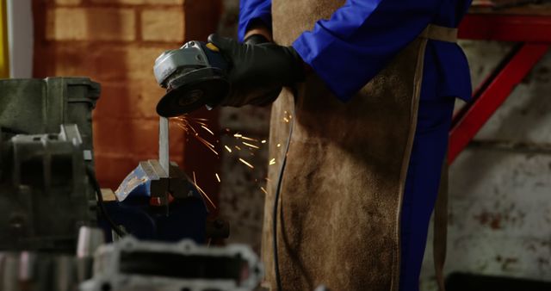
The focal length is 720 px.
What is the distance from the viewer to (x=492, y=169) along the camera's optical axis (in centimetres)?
204

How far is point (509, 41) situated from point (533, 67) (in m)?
0.10

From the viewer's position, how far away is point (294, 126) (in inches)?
52.9

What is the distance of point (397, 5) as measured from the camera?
45.3 inches

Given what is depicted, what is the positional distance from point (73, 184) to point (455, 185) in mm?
1552

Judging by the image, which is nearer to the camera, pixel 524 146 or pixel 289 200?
pixel 289 200

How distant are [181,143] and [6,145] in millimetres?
1118

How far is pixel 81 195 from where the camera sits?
2.19 feet

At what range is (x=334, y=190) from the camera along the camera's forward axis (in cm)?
132

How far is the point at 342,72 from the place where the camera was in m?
1.15

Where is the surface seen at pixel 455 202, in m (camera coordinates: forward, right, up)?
(2.06, 0.52, -0.16)

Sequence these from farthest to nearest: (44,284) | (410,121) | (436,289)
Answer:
(436,289)
(410,121)
(44,284)

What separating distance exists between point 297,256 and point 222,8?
0.90 metres

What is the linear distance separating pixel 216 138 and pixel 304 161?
77 cm

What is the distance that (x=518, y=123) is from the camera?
2.00 m

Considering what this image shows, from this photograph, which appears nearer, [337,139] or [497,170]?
[337,139]

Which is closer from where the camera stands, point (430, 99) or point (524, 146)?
point (430, 99)

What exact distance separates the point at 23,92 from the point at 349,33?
526 millimetres

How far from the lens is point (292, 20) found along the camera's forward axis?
4.35 feet

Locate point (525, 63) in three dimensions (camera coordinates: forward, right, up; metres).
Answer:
(1.90, 0.66, 0.22)

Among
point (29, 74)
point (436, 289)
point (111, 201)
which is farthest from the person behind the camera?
point (436, 289)

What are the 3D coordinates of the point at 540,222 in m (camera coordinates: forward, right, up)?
(2.05, 0.75, -0.22)

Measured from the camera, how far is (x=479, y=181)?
2049mm
